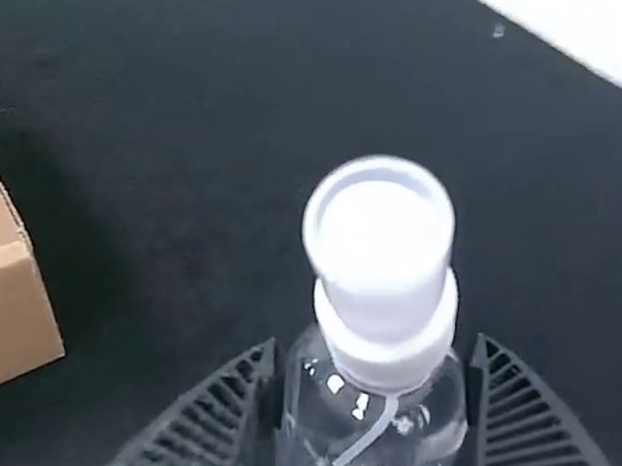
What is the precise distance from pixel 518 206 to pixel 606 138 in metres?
0.08

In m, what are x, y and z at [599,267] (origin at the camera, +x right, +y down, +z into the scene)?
(0.125, 0.015, 0.254)

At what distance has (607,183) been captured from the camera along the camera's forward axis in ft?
0.96

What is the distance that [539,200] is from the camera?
281 millimetres

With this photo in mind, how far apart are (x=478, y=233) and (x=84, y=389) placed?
0.559ft

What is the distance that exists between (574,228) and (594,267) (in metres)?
0.02

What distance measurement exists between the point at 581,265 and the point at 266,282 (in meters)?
0.14

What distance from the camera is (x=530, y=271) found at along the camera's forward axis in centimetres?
25.1

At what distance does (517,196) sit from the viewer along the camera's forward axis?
28.3 centimetres

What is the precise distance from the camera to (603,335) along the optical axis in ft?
0.76

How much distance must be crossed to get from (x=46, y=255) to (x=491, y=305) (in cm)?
18.0

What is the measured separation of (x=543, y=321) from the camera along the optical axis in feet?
0.77

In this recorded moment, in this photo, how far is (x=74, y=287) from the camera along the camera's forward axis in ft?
0.79

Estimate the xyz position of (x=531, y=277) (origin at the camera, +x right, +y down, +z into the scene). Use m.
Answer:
(0.093, 0.019, 0.250)

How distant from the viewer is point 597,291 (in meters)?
0.25

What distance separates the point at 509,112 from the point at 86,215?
22.3 cm

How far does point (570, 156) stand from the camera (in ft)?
1.00

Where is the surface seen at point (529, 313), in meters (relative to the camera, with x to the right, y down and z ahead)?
(0.088, 0.032, 0.237)
